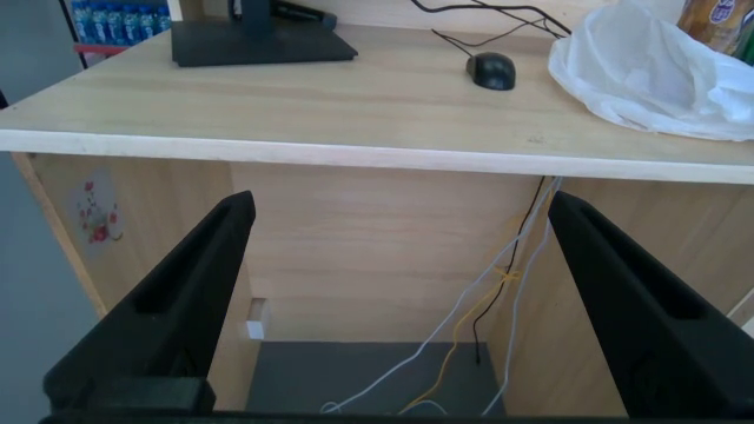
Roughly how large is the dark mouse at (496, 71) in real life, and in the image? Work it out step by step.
Actual size ≈ 5.7 cm
Opposite edges: (467, 71), (515, 71)
Size in the image = 515 - 467 = 48 px
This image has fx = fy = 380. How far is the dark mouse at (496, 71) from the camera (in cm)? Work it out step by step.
Distance = focal length * actual size / size in the image = 380 * 5.7 / 48 = 45.1 cm
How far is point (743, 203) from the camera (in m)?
0.47
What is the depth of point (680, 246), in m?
0.56
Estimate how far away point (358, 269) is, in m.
1.04
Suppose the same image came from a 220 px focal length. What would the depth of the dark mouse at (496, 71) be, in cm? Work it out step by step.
Distance = focal length * actual size / size in the image = 220 * 5.7 / 48 = 26.1 cm
